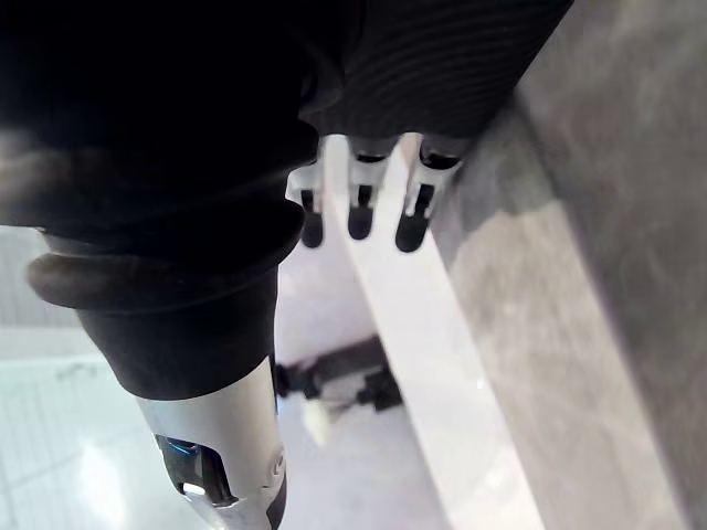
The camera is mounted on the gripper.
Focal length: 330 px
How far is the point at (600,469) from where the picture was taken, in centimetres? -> Around 12.8 cm.
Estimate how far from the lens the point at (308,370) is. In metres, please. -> It's about 0.551 m away.
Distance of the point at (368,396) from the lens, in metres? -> Around 0.513 m.
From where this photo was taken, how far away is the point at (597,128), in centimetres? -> Close to 9.6 cm.
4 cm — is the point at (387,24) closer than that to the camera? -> nope
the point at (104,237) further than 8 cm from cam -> nope
